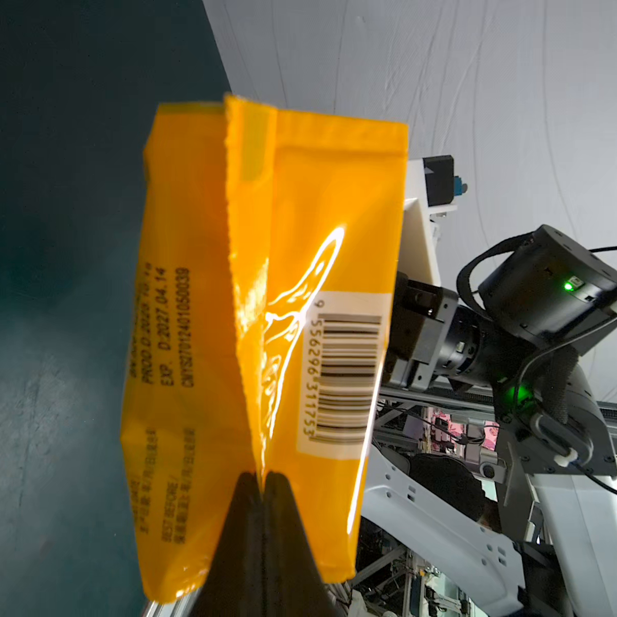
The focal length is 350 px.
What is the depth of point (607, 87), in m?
0.35
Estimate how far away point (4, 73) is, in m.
0.21
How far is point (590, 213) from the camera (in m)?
0.42
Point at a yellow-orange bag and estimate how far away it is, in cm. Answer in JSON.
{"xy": [275, 215], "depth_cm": 7.8}
